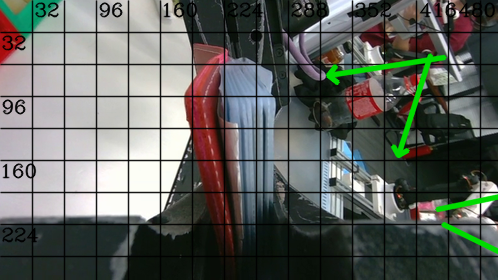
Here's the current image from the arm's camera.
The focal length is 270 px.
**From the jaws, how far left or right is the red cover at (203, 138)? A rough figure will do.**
left by 0.01 metres

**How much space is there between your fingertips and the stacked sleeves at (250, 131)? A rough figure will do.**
~0.08 metres

